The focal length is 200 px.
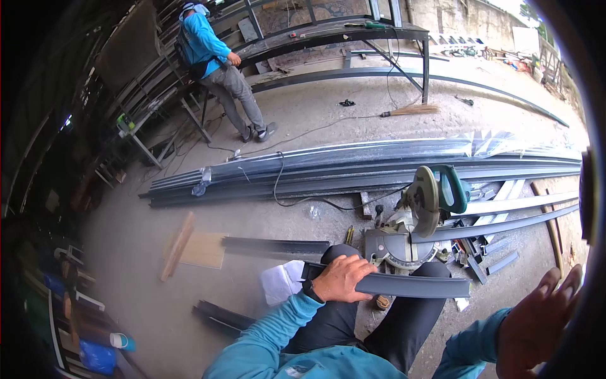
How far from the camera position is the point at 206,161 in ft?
5.933

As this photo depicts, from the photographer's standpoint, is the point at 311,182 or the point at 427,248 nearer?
the point at 427,248

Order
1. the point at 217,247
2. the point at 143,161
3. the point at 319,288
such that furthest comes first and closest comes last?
the point at 143,161 > the point at 217,247 > the point at 319,288

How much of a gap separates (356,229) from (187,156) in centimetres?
202.2

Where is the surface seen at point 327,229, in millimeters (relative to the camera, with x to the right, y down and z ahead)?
(161, 189, 1051)

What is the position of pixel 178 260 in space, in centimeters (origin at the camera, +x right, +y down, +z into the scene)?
(-88.4, 48.3, 117.8)

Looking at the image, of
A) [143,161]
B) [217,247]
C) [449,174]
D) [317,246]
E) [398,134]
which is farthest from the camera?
[143,161]

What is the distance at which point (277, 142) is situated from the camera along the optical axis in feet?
5.398

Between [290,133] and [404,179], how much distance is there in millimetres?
1068

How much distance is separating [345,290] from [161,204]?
1.795m

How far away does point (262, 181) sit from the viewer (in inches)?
51.48

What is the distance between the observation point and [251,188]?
129.9 cm

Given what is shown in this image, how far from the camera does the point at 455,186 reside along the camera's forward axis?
45.8cm

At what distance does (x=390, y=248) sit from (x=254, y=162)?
1.010 metres

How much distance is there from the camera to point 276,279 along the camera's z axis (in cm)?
94.0

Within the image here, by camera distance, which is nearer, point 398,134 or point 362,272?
point 362,272

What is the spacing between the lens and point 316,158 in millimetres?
1220

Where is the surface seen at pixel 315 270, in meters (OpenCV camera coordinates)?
(0.044, 0.197, 0.479)

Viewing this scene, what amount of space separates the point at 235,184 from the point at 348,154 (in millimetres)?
795

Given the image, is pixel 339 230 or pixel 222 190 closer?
pixel 339 230

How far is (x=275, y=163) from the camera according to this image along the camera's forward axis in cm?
128.4

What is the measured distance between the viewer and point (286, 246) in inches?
41.52

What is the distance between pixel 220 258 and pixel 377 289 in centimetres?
100.2
